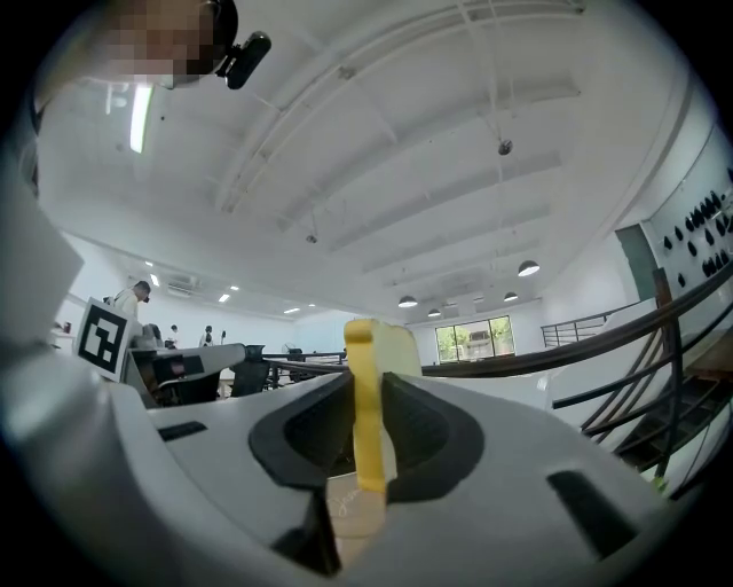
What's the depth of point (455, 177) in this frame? 8.4 ft
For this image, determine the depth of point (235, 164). 5.8 ft
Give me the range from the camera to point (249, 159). 5.7 ft
